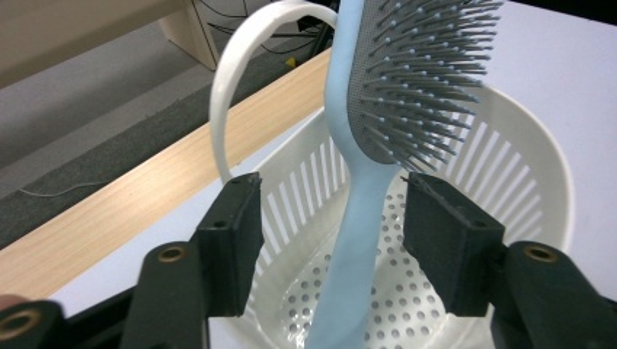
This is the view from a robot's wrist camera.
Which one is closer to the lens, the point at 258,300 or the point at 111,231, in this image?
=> The point at 258,300.
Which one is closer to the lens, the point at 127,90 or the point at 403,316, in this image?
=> The point at 403,316.
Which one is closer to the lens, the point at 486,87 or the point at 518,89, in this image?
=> The point at 486,87.
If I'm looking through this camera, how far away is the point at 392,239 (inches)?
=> Approx. 8.7 inches.
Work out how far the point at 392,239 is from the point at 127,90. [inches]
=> Approx. 71.2 inches.
